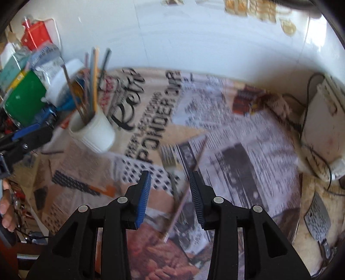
Q: What distance separates the point at (143,98) from the point at (255,61)?
A. 339 millimeters
B. 617 millimeters
C. 1124 millimeters
A: A
Q: How far into the scene is the cup at (95,131), counting from the camera?
A. 243 millimeters
B. 65 millimeters
C. 157 millimeters
D. 101 millimeters
A: A
Q: How far is the cup at (95,131) located from the thin pinkish stick at (185,194)?
A. 115 millimeters
B. 60 millimeters
C. 218 millimeters
A: C
Q: Which one is more in the foreground, the fork at (170,159) or the thin pinkish stick at (185,194)?
A. the fork
B. the thin pinkish stick
A: B
Q: In this image, which is closer: the point at (143,98) or the point at (101,197)?
A. the point at (143,98)
B. the point at (101,197)
A: B
